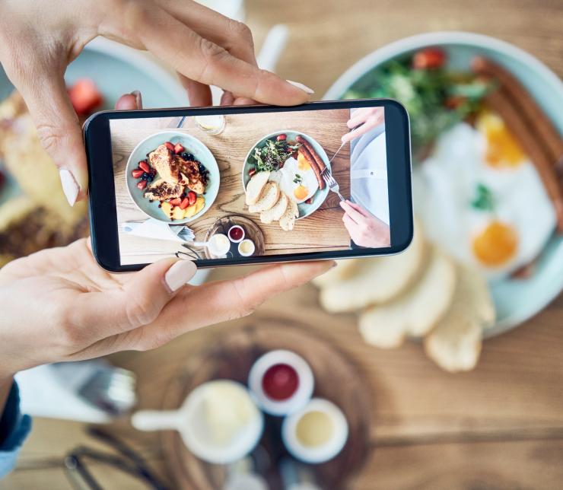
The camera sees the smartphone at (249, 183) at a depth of 38.7 cm.
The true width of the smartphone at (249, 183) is 7.9 cm.
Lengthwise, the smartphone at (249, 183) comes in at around 16.1 cm.
